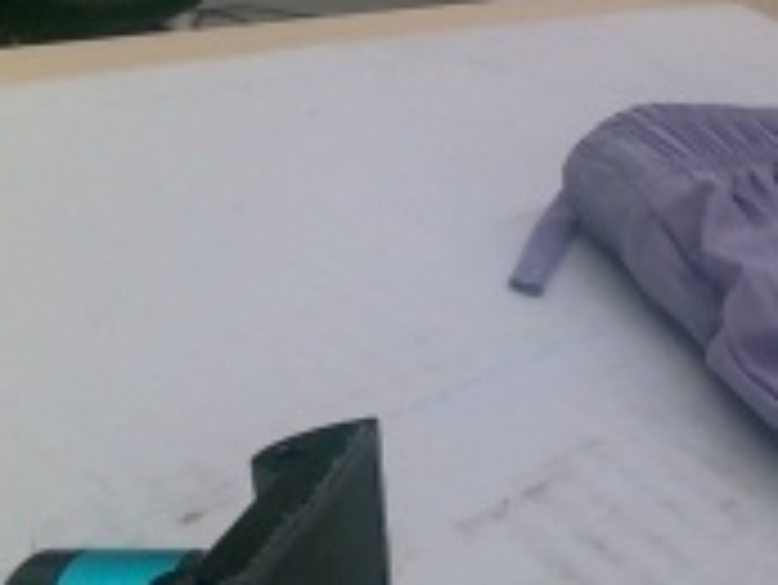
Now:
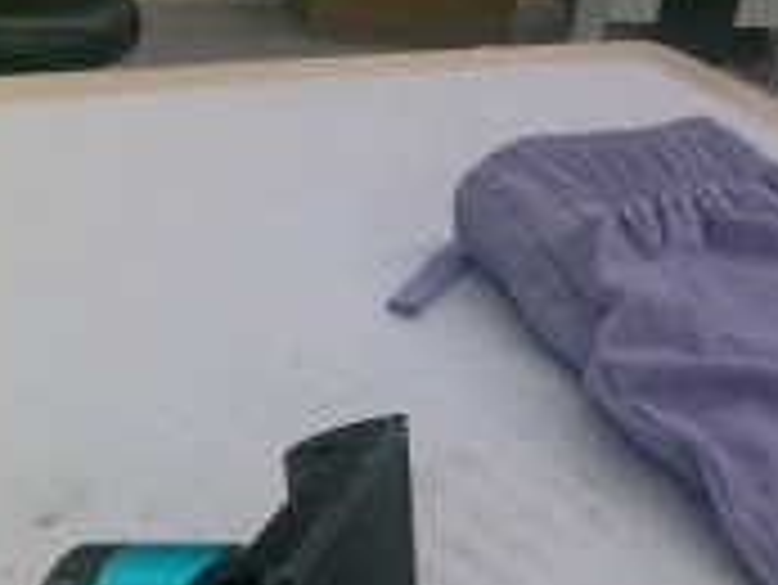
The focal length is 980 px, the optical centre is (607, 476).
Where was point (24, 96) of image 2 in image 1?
[128, 63]
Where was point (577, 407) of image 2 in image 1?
[706, 389]
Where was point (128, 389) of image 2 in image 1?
[257, 376]
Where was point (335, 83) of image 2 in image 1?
[430, 38]
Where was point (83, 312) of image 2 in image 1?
[206, 295]
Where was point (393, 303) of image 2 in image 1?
[514, 281]
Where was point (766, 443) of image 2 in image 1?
out of view
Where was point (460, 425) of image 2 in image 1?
[588, 410]
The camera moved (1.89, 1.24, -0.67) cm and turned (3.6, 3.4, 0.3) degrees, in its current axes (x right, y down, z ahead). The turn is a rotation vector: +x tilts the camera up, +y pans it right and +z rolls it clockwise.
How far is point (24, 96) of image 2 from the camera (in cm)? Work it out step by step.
Same point in image 1: (128, 63)
Lens distortion: small
Corrected for the turn = (128, 63) rotated by (-3.6, -3.4, -0.3) degrees = (65, 125)
Parallax in x = 65 − 24 = 41 px
Pixels from centre = 65 − 607 = -542 px
Depth = (focal length × move right − pixels from centre × move ahead) / parallax = (980 × 1.89 − (-542) × (-0.67)) / 41 = (1852.2 − 363.14) / 41 = 1489.06 / 41 = 36.3 cm
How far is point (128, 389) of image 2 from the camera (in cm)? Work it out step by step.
Same point in image 1: (257, 376)
Lens distortion: small
Corrected for the turn = (257, 376) rotated by (-3.6, -3.4, -0.3) degrees = (191, 438)
Parallax in x = 191 − 128 = 63 px
Pixels from centre = 191 − 607 = -416 px
Depth = (focal length × move right − pixels from centre × move ahead) / parallax = (980 × 1.89 − (-416) × (-0.67)) / 63 = (1852.2 − 278.72) / 63 = 1573.48 / 63 = 25.0 cm
